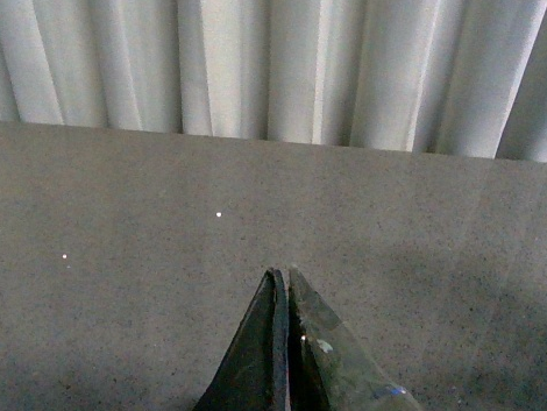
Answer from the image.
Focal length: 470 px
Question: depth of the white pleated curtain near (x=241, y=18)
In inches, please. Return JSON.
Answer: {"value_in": 23.4}

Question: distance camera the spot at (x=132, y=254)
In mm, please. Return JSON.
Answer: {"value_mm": 468}

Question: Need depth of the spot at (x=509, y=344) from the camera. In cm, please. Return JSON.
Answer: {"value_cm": 40.0}

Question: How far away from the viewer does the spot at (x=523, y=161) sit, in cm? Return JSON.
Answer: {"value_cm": 67.4}

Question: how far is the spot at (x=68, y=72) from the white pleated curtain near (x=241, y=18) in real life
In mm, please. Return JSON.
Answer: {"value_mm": 258}

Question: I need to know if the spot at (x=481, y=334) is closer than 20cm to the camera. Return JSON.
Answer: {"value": false}

